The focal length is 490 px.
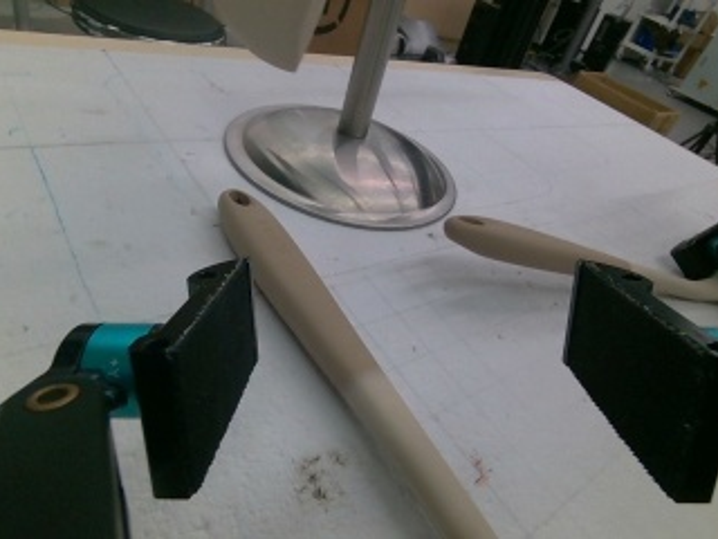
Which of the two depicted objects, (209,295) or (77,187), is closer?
(209,295)

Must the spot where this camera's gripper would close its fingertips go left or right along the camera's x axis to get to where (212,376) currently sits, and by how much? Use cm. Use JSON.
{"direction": "left", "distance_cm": 3.5}

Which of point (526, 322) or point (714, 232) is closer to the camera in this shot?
point (526, 322)

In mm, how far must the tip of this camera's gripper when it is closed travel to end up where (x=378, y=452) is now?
70

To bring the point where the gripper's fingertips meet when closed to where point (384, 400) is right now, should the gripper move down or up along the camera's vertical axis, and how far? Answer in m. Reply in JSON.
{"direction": "down", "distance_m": 0.035}

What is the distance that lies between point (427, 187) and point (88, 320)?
205 millimetres

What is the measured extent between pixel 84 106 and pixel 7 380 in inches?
7.42

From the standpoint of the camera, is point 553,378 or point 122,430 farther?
point 553,378

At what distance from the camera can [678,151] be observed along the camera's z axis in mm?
570

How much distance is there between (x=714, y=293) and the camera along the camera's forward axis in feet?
0.982

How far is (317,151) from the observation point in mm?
296

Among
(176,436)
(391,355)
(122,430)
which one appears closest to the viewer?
(176,436)

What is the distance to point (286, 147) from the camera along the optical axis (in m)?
0.292

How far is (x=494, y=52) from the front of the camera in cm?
241.9

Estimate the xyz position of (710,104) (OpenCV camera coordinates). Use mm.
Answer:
(2751, -1292, 3741)

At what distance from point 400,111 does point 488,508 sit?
0.330 metres

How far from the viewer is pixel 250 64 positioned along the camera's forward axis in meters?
0.397

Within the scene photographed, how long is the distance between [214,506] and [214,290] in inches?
3.10

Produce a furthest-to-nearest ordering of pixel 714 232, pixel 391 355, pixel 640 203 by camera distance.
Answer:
pixel 640 203
pixel 714 232
pixel 391 355

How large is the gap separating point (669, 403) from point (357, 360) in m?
0.104

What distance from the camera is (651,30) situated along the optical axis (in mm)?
4010

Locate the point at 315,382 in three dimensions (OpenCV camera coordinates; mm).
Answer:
(-16, 41, 175)

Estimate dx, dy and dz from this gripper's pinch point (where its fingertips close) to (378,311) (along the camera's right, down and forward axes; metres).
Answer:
(-0.003, 0.011, 0.099)

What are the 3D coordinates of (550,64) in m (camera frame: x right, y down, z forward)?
(1.386, -1.483, 3.481)

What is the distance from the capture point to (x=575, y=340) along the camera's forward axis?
0.107m

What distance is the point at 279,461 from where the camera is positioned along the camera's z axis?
5.86 inches

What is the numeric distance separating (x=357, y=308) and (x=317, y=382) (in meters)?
0.045
